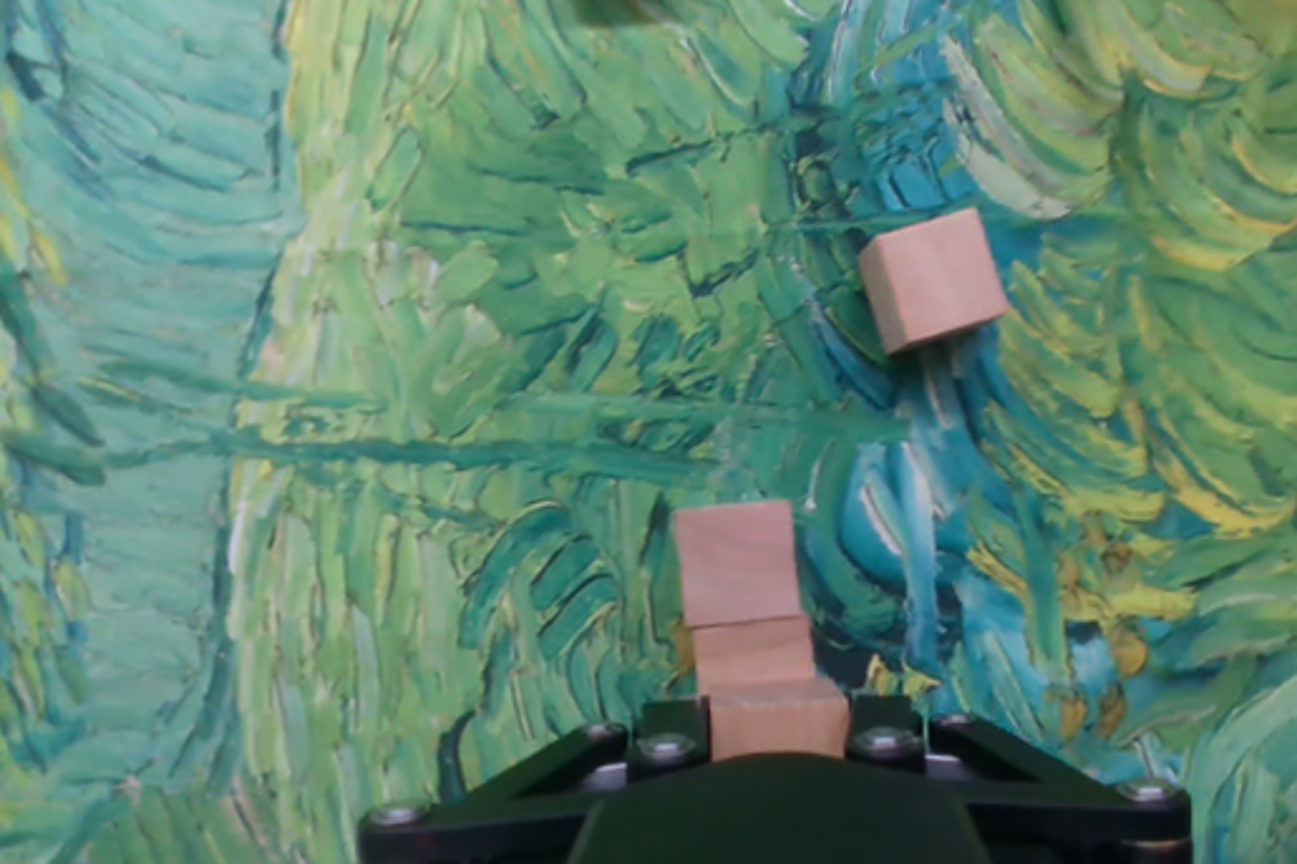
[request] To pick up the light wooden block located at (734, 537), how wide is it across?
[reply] I'd estimate 29 millimetres.
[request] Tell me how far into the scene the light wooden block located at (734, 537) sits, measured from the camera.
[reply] Depth: 296 millimetres.
